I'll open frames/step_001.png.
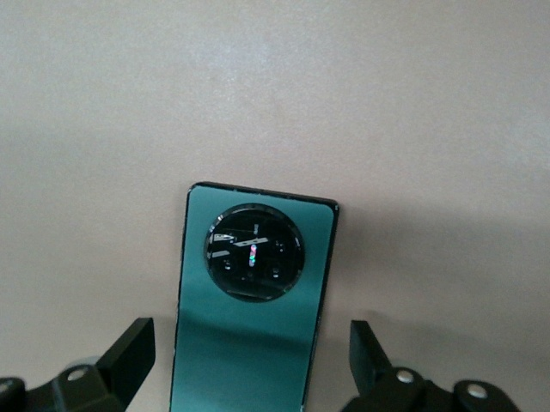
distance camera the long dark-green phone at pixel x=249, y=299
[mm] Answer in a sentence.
Along the camera's viewing axis, the long dark-green phone at pixel x=249, y=299 is 161 millimeters out.
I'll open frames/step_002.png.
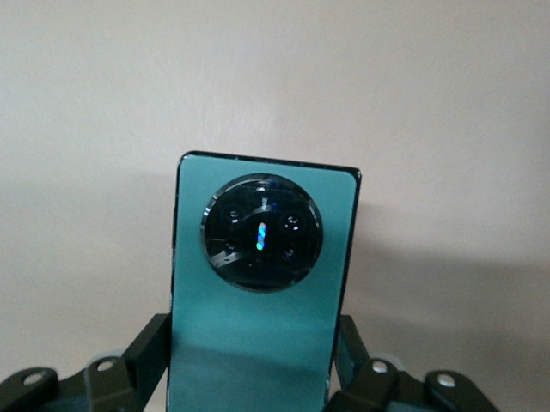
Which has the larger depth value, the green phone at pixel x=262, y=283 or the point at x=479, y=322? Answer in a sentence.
Given the green phone at pixel x=262, y=283 and the point at x=479, y=322, the farther one from the lens is the point at x=479, y=322.
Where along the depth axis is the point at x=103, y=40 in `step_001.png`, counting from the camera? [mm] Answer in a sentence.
From where the picture was taken, the point at x=103, y=40 in `step_001.png` is about 161 millimeters away.
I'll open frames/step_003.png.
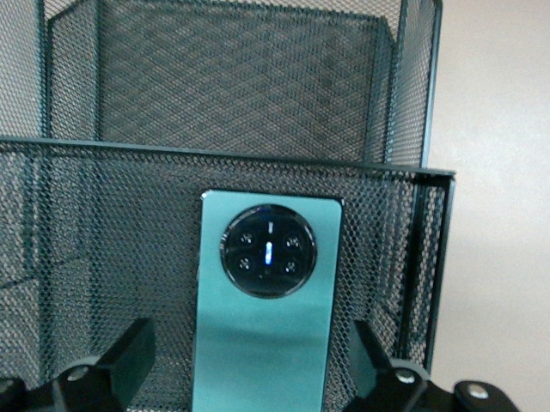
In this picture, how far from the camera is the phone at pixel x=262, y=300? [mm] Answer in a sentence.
The phone at pixel x=262, y=300 lies at roughly 165 millimeters from the camera.
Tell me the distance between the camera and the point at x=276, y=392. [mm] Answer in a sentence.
The point at x=276, y=392 sits 170 millimeters from the camera.
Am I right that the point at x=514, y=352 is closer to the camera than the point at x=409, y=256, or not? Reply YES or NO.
NO
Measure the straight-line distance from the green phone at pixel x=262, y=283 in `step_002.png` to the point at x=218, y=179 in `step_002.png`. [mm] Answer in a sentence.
The distance from the green phone at pixel x=262, y=283 in `step_002.png` to the point at x=218, y=179 in `step_002.png` is 45 millimeters.
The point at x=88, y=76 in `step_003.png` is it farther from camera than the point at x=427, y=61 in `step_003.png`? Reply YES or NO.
YES
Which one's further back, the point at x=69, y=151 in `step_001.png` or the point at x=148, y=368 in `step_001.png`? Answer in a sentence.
Ranking the point at x=69, y=151 in `step_001.png` and the point at x=148, y=368 in `step_001.png` by depth, the farther comes out as the point at x=69, y=151 in `step_001.png`.
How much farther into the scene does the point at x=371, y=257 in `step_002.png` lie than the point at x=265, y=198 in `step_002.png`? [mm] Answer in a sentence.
The depth gap between the point at x=265, y=198 in `step_002.png` and the farther point at x=371, y=257 in `step_002.png` is 82 millimeters.
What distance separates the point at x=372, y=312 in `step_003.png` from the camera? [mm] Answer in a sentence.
From where the picture was taken, the point at x=372, y=312 in `step_003.png` is about 244 millimeters away.
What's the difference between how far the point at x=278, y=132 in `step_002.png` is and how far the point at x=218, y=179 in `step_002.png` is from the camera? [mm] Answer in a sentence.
Seen from the camera, the point at x=278, y=132 in `step_002.png` lies further off than the point at x=218, y=179 in `step_002.png` by about 80 millimeters.
